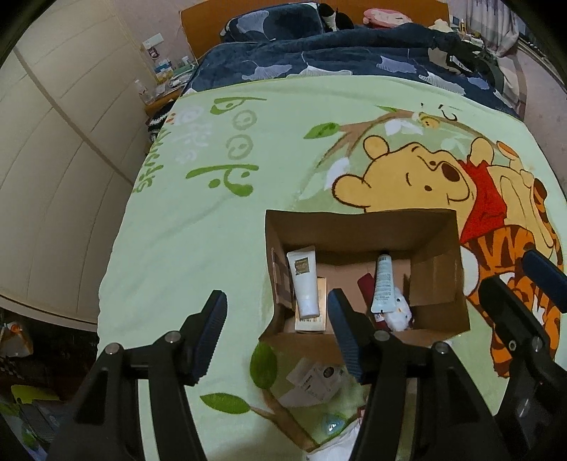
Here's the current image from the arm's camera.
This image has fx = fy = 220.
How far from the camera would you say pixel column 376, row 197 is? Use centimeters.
37.5 cm
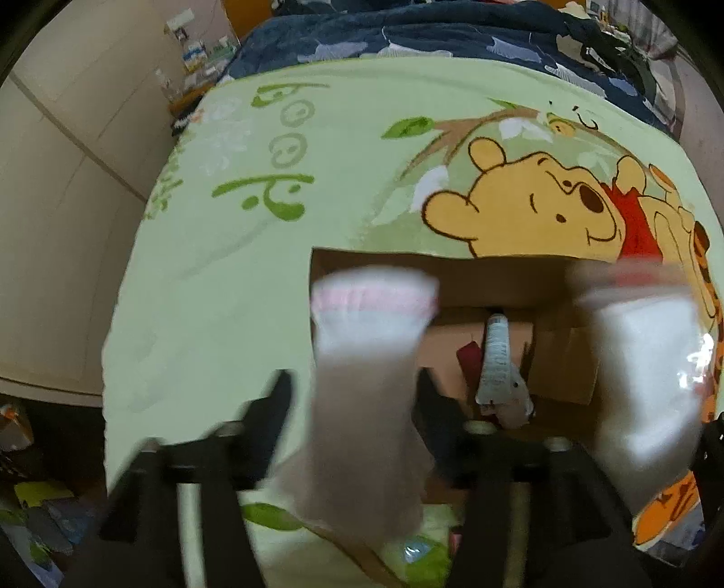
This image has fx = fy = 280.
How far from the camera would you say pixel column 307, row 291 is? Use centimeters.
34.3 cm
